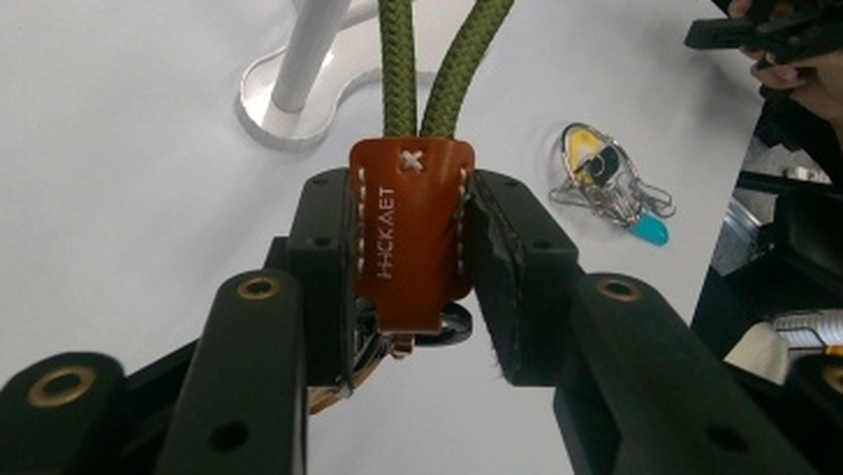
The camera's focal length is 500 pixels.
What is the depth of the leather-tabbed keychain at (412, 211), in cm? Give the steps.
Physical size ≈ 3.7 cm
Endpoints: (412, 137), (412, 332)
Size in the image = 332 - 137 = 195 px
Depth = focal length × physical size / size in the image = 500 × 3.7 / 195 = 9.5 cm
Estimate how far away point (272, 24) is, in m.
0.32
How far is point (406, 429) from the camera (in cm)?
28.3
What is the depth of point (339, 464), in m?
0.26
